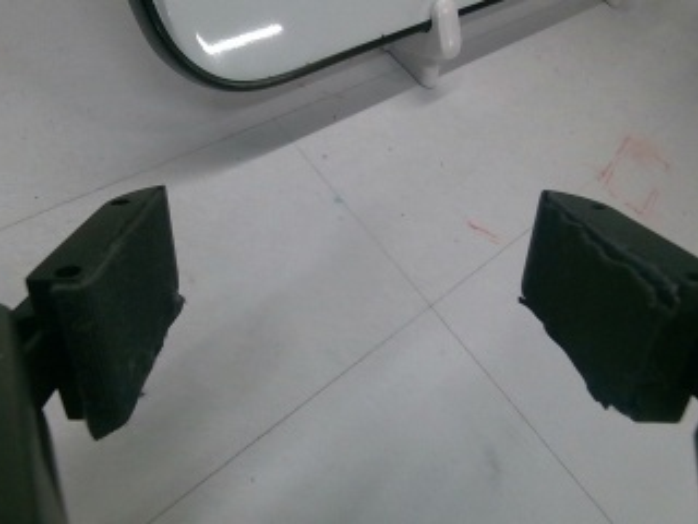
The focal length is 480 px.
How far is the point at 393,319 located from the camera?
15.7 centimetres

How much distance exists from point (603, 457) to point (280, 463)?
0.104 meters

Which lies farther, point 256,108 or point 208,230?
point 256,108

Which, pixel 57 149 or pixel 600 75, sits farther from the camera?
pixel 600 75

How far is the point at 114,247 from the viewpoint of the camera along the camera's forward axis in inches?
2.97

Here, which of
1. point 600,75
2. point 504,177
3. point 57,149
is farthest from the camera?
point 600,75

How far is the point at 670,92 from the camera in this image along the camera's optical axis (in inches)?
10.78

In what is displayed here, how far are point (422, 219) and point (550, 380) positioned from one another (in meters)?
0.071

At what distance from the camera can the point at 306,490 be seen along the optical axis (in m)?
0.125

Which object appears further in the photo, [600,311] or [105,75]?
[105,75]

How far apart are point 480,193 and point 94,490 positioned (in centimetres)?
16.5

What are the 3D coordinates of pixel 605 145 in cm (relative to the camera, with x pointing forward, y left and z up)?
(23.4, -12.3, 5.6)

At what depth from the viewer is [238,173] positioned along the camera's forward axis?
16.7 cm

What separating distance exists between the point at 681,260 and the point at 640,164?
0.185m

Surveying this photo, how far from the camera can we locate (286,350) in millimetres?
142

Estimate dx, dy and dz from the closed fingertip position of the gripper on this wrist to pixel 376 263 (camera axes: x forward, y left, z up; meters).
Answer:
(0.058, -0.011, -0.005)

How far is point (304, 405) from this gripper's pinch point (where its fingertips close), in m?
0.055

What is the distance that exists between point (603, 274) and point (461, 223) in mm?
103

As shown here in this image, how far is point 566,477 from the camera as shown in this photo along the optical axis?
148mm

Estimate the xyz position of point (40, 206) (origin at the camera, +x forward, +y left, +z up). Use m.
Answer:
(0.141, 0.096, 0.017)

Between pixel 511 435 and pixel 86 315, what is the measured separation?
13.0 centimetres

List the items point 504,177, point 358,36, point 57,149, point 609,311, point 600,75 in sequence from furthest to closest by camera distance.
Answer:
1. point 600,75
2. point 504,177
3. point 358,36
4. point 57,149
5. point 609,311

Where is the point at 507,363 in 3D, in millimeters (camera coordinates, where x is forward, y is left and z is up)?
(161, -53, -34)

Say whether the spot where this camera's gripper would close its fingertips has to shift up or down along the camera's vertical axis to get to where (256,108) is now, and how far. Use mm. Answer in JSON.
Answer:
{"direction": "up", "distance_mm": 56}

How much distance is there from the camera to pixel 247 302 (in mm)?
146

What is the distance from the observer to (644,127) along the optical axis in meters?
0.250

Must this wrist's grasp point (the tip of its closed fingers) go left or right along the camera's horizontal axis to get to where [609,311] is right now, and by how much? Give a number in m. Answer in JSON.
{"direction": "right", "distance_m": 0.045}
